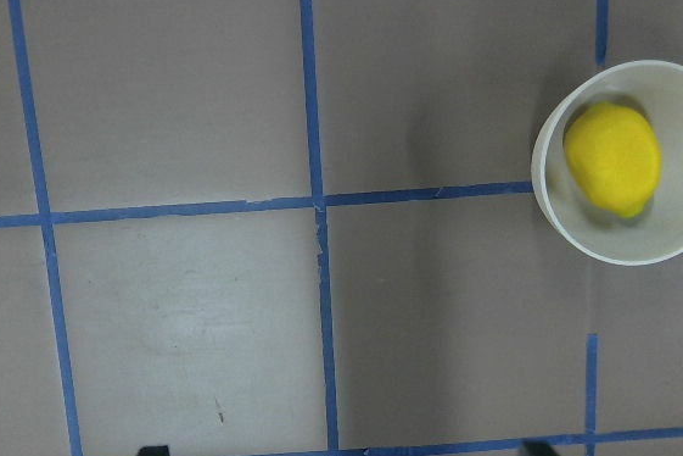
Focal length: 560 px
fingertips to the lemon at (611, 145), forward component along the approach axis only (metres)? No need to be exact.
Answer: Approximately 0.29 metres.
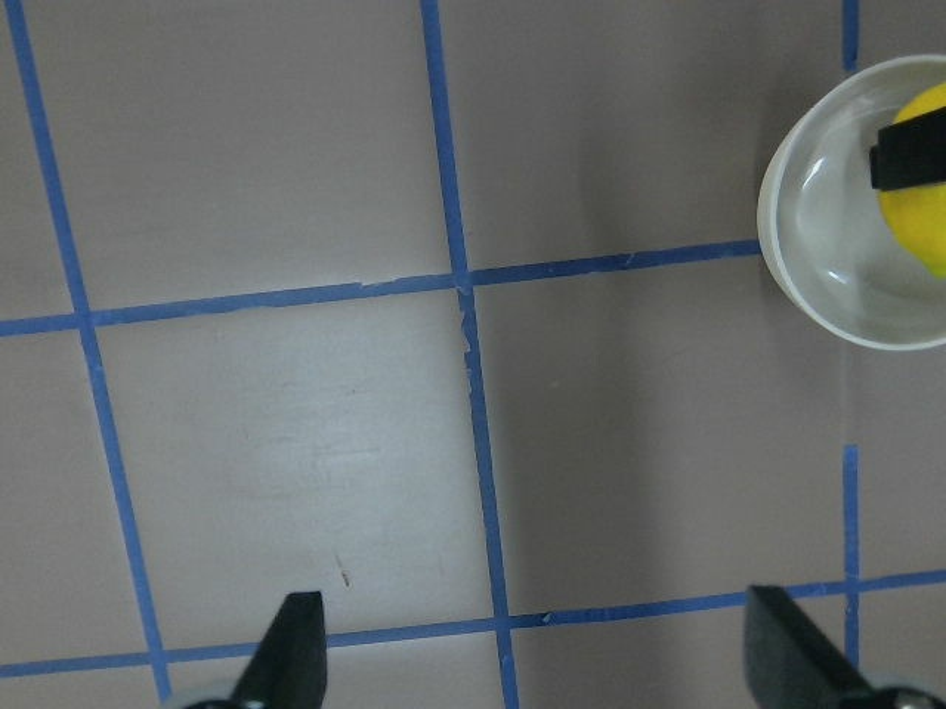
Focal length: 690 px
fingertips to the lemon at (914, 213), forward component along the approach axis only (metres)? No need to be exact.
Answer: Approximately 0.20 metres.
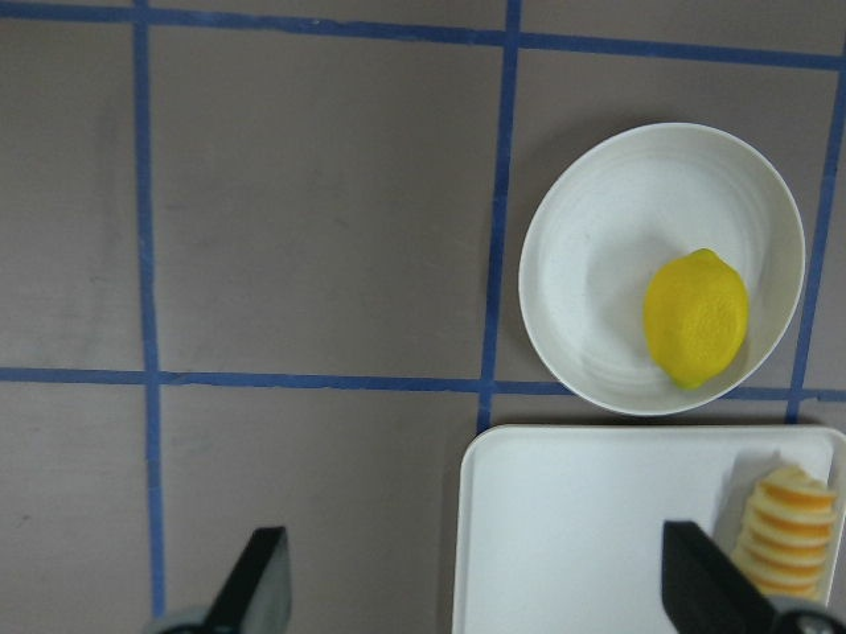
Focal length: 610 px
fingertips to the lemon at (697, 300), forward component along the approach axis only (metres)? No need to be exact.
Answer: Approximately 0.23 metres.
